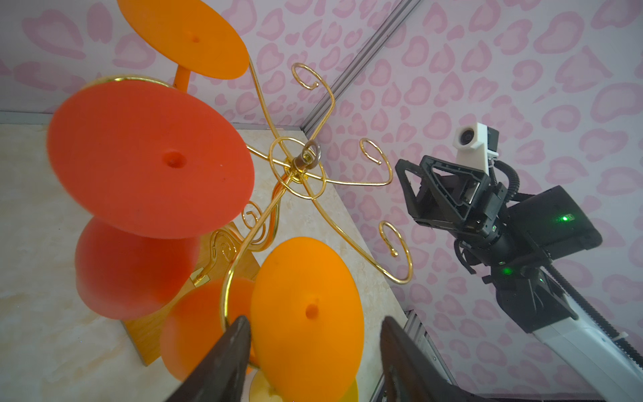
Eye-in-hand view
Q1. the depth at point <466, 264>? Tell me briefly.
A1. The range from the camera to point <466, 264> is 32.8 cm.

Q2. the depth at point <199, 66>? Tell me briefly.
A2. The range from the camera to point <199, 66> is 13.9 cm.

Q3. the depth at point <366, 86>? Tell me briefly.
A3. The range from the camera to point <366, 86> is 72.8 cm.

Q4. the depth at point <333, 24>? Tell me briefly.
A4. The range from the camera to point <333, 24> is 54.8 cm.

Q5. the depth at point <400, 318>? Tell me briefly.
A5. The range from the camera to point <400, 318> is 70.0 cm.

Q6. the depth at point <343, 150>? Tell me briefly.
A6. The range from the camera to point <343, 150> is 82.3 cm.

